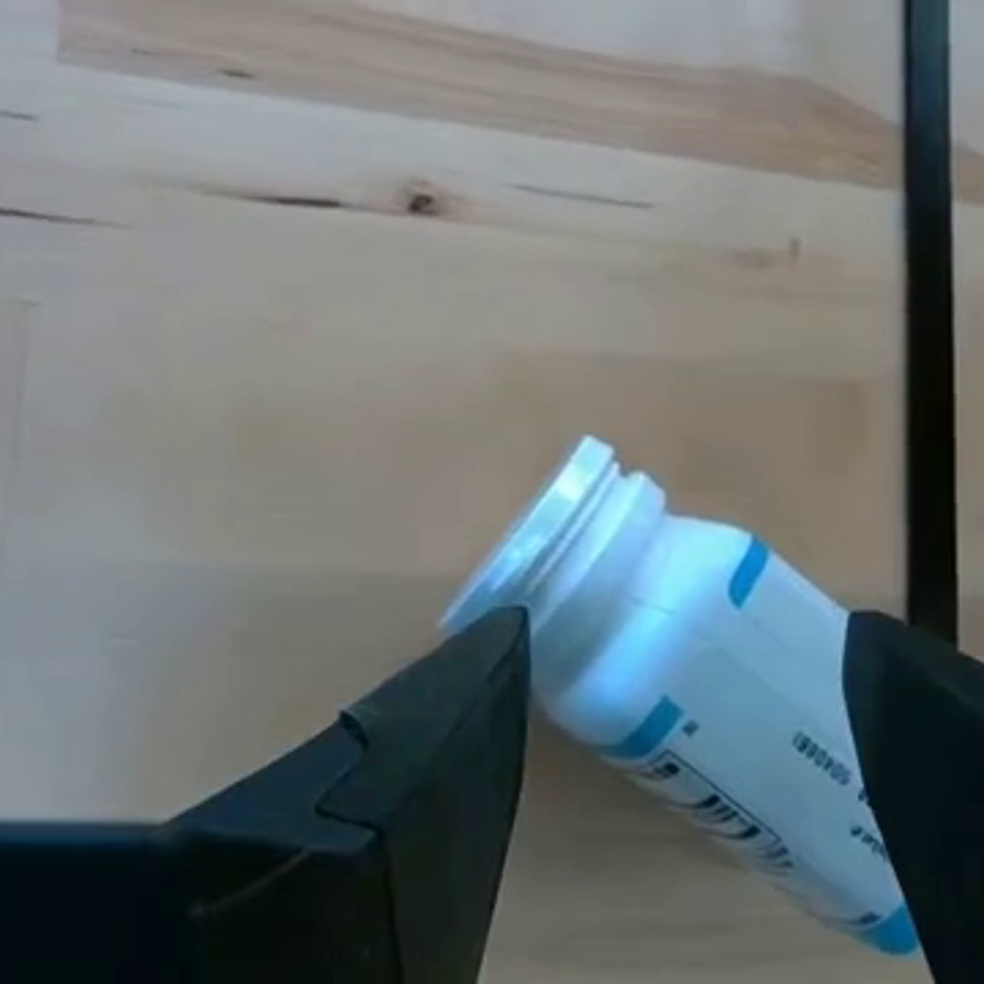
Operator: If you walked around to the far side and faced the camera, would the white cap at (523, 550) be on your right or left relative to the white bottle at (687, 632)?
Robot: right
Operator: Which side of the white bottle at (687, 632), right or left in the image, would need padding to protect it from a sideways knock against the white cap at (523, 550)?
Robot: left
